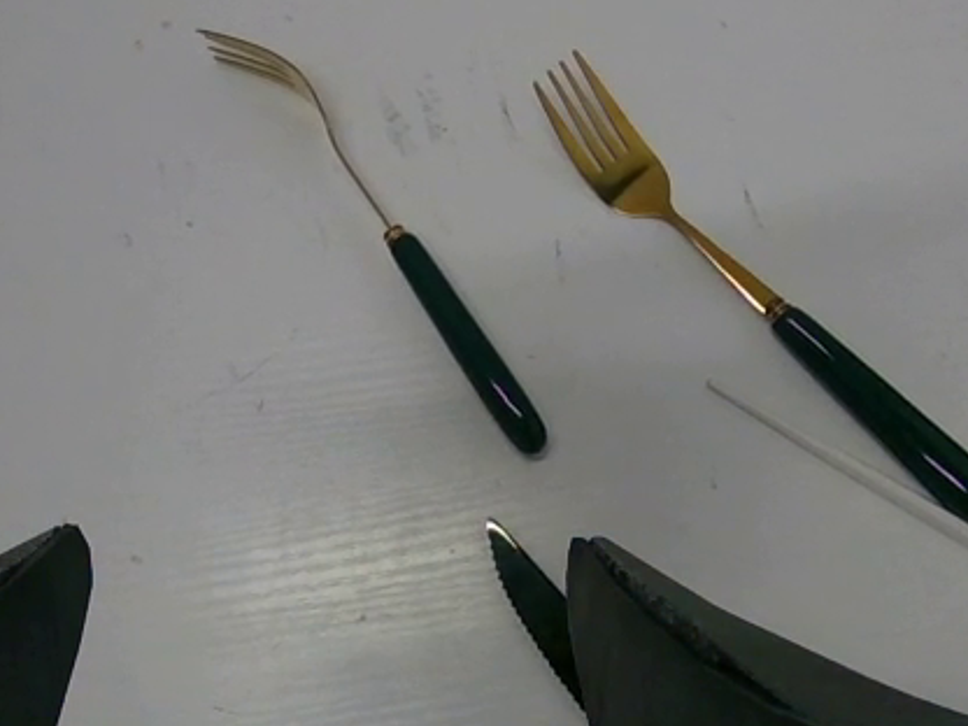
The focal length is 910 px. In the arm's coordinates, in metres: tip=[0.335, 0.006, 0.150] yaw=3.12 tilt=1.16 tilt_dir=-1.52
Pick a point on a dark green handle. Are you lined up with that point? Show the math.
Dark green handle: pixel (929, 454)
Where the gripper would land if lowered vertically: (415, 621)
Error right in the image ≈ 0.152 m
Error up in the image ≈ 0.045 m
Image right, in the arm's axes = (cos(yaw), sin(yaw)) = (cos(3.12), sin(3.12)) = (-1.000, 0.022)
Image up, in the arm's axes = (-sin(yaw), cos(yaw)) = (-0.022, -1.000)
Move = error right × image right + error up × image up = 0.152 × (-1.000, 0.022) + 0.045 × (-0.022, -1.000) = (-0.153, -0.042) m
Target = tip + move = (0.335, 0.006) + (-0.153, -0.042) = (0.182, -0.036) m
Length of the move = √((-0.153)² + (-0.042)²) = 0.159 m
Lined up (within 0.02 m)? 0.159 ≥ 0.02, so no
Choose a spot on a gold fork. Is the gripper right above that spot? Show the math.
Gold fork: pixel (608, 152)
Where the gripper would land if lowered vertically: (415, 621)
Error right in the image ≈ 0.067 m
Error up in the image ≈ 0.152 m
Image right, in the arm's axes = (cos(yaw), sin(yaw)) = (cos(3.12), sin(3.12)) = (-1.000, 0.022)
Image up, in the arm's axes = (-sin(yaw), cos(yaw)) = (-0.022, -1.000)
Move = error right × image right + error up × image up = 0.067 × (-1.000, 0.022) + 0.152 × (-0.022, -1.000) = (-0.070, -0.151) m
Target = tip + move = (0.335, 0.006) + (-0.070, -0.151) = (0.265, -0.145) m
Length of the move = √((-0.070)² + (-0.151)²) = 0.166 m
Lined up (within 0.02 m)? 0.166 ≥ 0.02, so no
